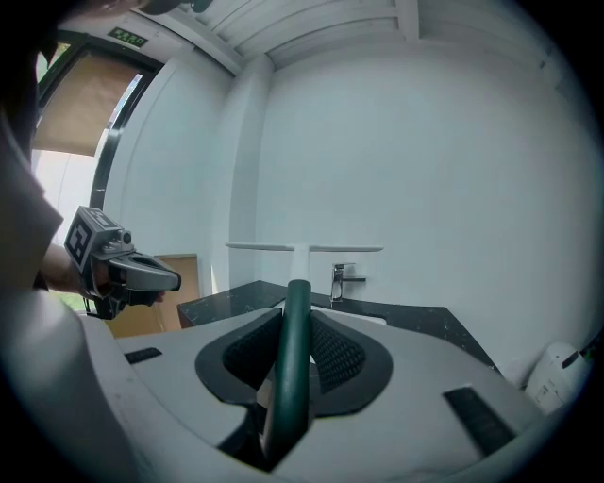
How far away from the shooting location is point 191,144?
2.306 feet

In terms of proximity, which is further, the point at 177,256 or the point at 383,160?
the point at 177,256

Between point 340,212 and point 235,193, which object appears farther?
point 235,193

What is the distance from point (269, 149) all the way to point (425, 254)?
104.1cm

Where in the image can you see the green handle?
[293,349]

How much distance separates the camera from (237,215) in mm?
757

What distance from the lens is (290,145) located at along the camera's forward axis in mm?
763

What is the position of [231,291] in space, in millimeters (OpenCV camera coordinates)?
(-353, 258, 654)

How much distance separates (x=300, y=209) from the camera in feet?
2.433

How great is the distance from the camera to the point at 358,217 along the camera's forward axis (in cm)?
61.9

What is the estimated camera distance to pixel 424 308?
1.509 ft

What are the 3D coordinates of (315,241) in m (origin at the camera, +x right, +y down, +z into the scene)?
(0.069, 0.001, 0.708)

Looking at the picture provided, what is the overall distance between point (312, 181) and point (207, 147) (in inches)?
32.35

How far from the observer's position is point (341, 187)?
0.649 metres

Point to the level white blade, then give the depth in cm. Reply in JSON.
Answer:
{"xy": [305, 248], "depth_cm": 16.5}

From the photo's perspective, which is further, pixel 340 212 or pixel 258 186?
pixel 258 186

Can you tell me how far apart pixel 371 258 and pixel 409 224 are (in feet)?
0.719

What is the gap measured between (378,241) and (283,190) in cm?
56.8

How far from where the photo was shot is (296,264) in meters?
0.141
